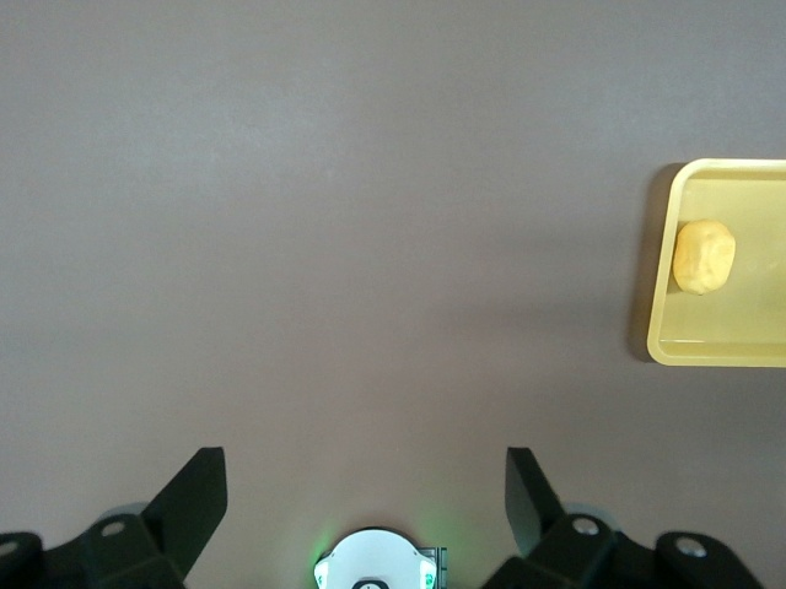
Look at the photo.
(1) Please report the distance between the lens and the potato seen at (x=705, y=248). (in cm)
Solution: From the lens, the potato seen at (x=705, y=248) is about 56.6 cm away.
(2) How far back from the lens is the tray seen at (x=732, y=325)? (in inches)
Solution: From where the picture was taken, the tray seen at (x=732, y=325) is about 24.3 in away.
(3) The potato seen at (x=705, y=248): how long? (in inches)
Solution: Taking its longest dimension, the potato seen at (x=705, y=248) measures about 3.5 in.
